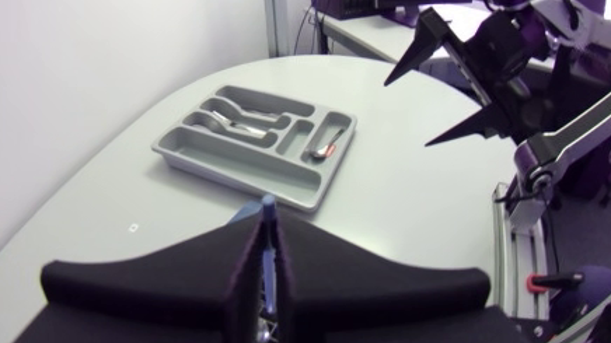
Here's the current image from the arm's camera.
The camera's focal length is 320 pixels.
Q: Work out whether the surface at x=331, y=6 or the surface at x=266, y=7 is the more distant one. Reply in plain English.
A: That's the surface at x=331, y=6.
Q: Work out whether the surface at x=456, y=55 or the surface at x=73, y=185 is the more distant one. Reply in plain English.
A: That's the surface at x=73, y=185.
Q: Work out whether the surface at x=472, y=7 or the surface at x=146, y=13 is the more distant one. Reply in plain English.
A: That's the surface at x=472, y=7.
Q: Work out how far the surface at x=362, y=55 is from the camera's viewpoint. Report lengths in centimetres. Reply in plain English.
A: Its depth is about 121.4 cm.
Q: I need the actual distance from the surface at x=73, y=185 to the surface at x=331, y=6, not the on-screen one. Report lengths in centimetres. Reply in plain English.
A: Straight line: 127.2 cm.
